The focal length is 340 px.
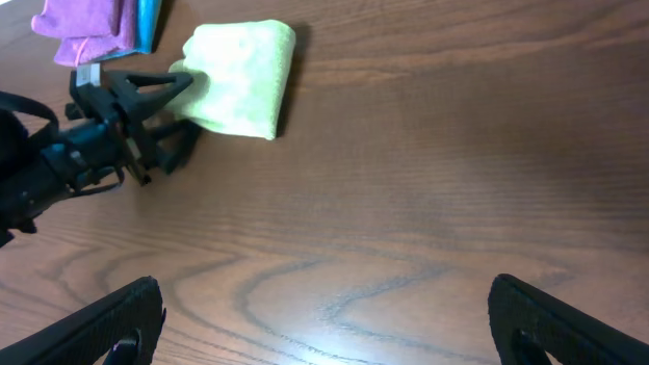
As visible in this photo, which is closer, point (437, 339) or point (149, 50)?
point (437, 339)

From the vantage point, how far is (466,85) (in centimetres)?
30.4

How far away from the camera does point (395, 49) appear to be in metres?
0.340

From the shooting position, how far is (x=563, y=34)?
0.932 ft

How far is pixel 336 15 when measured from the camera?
14.92 inches

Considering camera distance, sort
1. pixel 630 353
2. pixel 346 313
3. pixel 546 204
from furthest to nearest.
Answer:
pixel 346 313 > pixel 546 204 > pixel 630 353

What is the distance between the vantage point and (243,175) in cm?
37.1

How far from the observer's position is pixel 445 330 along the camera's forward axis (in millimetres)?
262

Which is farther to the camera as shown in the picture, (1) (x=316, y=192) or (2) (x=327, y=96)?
(2) (x=327, y=96)

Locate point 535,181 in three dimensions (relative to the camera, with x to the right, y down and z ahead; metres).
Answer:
(0.165, -0.001, 0.265)

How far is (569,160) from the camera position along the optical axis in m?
0.260

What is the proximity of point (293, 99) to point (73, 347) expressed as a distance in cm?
33.2

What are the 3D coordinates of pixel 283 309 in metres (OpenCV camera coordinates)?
(-0.039, 0.119, 0.315)

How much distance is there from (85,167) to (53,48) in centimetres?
46.6

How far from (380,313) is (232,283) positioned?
0.500 ft

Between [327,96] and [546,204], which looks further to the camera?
[327,96]

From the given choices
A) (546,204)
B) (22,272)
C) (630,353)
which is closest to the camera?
(630,353)

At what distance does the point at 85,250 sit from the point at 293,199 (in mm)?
307

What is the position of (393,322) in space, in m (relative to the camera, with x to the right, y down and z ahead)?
(0.057, 0.115, 0.277)

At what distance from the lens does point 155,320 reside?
3.69 inches

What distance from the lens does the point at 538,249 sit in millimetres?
253

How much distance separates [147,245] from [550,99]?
1.439 ft

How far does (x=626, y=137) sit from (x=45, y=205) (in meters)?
0.480
